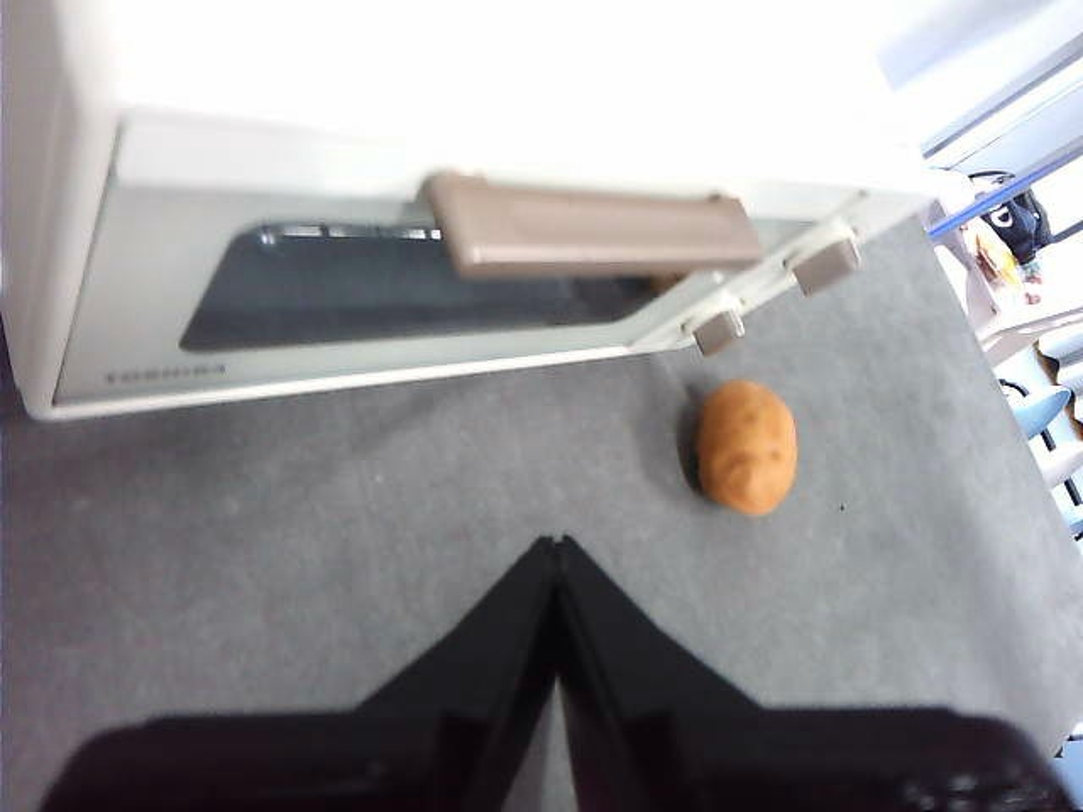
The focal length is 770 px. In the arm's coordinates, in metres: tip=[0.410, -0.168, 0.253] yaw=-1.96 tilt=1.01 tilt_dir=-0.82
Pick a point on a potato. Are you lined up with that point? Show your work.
Potato: pixel (748, 444)
Going straight down, the gripper lands at: (218, 745)
Gap right in the image ≈ 0.259 m
Gap up in the image ≈ 0.175 m
Image right, in the arm's axes = (cos(yaw), sin(yaw)) = (cos(-1.96), sin(-1.96)) = (-0.379, -0.925)
Image up, in the arm's axes = (-sin(yaw), cos(yaw)) = (0.925, -0.379)
Move = gap right × image right + gap up × image up = 0.259 × (-0.379, -0.925) + 0.175 × (0.925, -0.379) = (0.064, -0.306) m
Target = tip + move = (0.410, -0.168) + (0.064, -0.306) = (0.474, -0.474) m
Distance to move = √(0.064² + (-0.306)²) = 0.313 m
Lined up (within 0.02 m)? 0.313 ≥ 0.02, so no
